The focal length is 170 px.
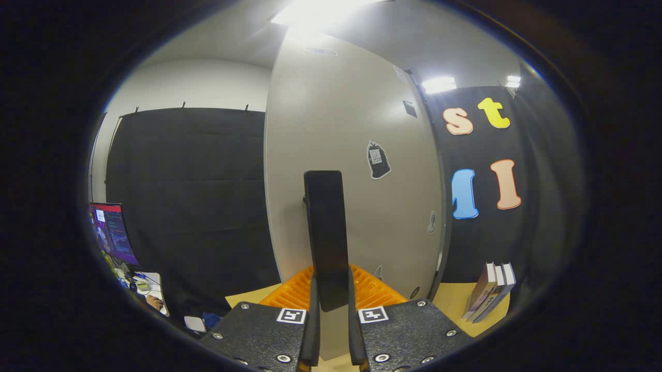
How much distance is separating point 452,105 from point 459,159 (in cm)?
48.2

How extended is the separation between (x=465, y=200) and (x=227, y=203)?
149.8 cm

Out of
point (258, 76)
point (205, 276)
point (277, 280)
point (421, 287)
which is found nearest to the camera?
point (421, 287)

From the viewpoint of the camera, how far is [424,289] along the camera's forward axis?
1.026 ft

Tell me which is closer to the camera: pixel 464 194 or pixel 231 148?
pixel 464 194

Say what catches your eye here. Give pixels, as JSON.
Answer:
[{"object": "pale wall", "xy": [335, 129]}]

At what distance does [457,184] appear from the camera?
83.7 cm

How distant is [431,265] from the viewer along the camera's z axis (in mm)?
318

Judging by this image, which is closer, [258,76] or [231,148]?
[231,148]

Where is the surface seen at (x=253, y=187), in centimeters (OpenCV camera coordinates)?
(-58.5, -4.1, 110.8)

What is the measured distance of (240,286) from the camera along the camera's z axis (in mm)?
899

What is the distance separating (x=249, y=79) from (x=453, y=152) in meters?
2.264

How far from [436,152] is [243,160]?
46.40 inches

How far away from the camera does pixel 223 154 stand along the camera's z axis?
3.198 ft

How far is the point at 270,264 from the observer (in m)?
1.093

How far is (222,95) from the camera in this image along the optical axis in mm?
1151

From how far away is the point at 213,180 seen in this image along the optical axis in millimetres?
916

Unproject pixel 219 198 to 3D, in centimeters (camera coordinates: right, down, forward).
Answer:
(-76.3, 4.0, 93.2)
